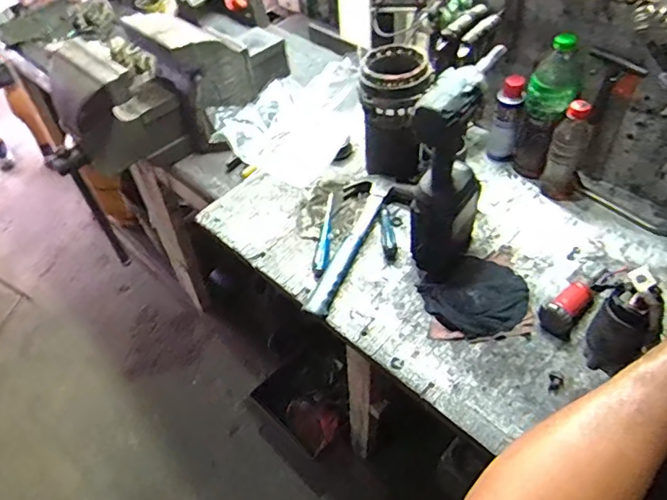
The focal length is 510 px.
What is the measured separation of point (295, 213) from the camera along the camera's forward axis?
39.24 inches

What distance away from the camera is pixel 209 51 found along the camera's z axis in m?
1.059

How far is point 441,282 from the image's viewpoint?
838 mm

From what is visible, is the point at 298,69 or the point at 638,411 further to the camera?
the point at 298,69

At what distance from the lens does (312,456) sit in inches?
55.55

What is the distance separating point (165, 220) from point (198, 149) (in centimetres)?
45.1

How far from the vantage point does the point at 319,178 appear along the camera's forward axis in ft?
3.437

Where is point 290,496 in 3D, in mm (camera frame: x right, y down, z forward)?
(-125, 714, 1471)

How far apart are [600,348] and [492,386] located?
0.208m

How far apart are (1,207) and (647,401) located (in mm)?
2565

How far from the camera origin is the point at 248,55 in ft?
3.746

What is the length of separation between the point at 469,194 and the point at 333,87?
394mm

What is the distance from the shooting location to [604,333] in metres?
0.534

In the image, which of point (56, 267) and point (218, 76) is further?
point (56, 267)

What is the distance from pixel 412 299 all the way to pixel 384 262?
95 millimetres

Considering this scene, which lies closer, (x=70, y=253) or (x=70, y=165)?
(x=70, y=165)

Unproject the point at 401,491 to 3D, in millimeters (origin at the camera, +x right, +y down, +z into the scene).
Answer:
(191, 678, 1427)

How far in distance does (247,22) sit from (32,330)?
1369mm

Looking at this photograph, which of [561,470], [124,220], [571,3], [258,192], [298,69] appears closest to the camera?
[561,470]

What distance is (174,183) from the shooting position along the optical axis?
3.991 feet

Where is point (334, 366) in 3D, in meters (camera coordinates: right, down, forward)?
(0.004, 0.340, 1.481)

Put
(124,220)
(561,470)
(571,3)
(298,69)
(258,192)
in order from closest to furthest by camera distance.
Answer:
1. (561,470)
2. (571,3)
3. (258,192)
4. (298,69)
5. (124,220)

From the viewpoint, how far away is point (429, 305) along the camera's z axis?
82.6cm
